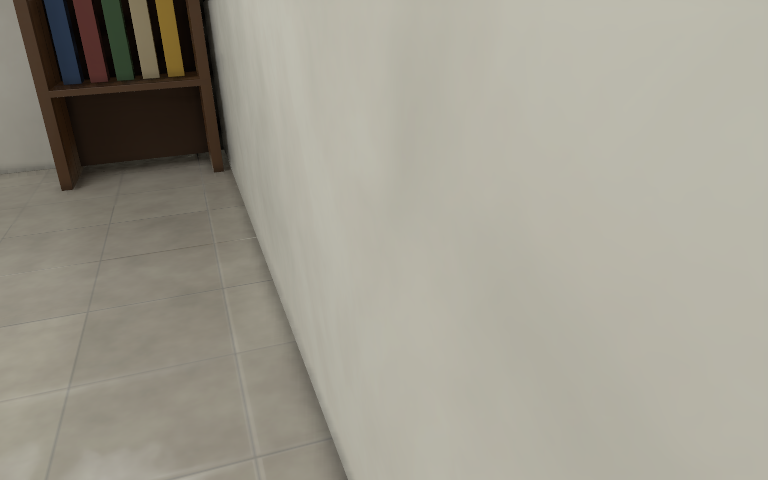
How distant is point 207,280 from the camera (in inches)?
58.46

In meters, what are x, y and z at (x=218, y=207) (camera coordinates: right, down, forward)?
(-0.550, -0.108, 1.989)

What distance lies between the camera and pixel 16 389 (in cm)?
109.6

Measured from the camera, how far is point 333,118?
1.970 feet

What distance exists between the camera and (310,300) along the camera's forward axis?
0.937 m

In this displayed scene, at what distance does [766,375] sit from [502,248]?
0.147m

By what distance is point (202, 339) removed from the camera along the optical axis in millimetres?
1232

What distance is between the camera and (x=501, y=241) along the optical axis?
299 millimetres

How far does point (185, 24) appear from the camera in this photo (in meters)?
2.398

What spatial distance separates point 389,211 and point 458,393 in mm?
153

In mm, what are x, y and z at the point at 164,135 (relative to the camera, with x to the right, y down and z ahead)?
(-924, -440, 2523)

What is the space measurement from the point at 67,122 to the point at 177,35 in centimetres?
56.4

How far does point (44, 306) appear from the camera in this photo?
54.71 inches

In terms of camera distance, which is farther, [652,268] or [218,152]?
[218,152]

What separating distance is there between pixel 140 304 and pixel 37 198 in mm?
1071

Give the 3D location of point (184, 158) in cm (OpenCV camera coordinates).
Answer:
(-86.7, -35.4, 260.2)

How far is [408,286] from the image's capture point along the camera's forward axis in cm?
45.4

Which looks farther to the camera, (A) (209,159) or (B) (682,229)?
(A) (209,159)

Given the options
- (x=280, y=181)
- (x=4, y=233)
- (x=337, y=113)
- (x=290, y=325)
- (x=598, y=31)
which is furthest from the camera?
(x=4, y=233)

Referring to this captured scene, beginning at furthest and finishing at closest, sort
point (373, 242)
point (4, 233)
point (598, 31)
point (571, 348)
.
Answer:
point (4, 233)
point (373, 242)
point (571, 348)
point (598, 31)

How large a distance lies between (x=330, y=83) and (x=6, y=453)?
810mm

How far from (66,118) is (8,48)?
13.84 inches
